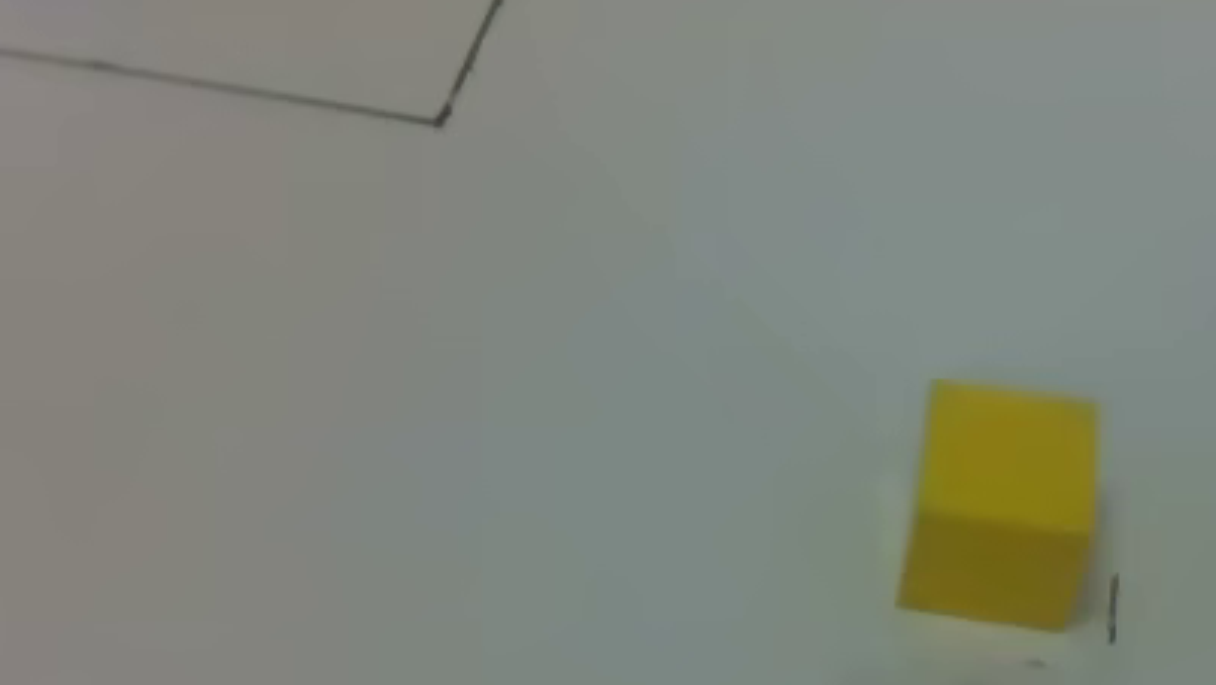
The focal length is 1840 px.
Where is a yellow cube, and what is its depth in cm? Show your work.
Position in the image: (1008, 480)
Edge pixels: (986, 621), (1022, 393)
Span in the image = √((1022 - 986)² + (621 - 393)²) = 231 px
Actual span ≈ 5.4 cm
Depth = focal length · actual span / span in the image = 1840 · 5.4 / 231 = 43.0 cm
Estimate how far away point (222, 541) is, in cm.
42.5
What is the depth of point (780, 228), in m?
0.515
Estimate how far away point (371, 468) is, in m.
0.444
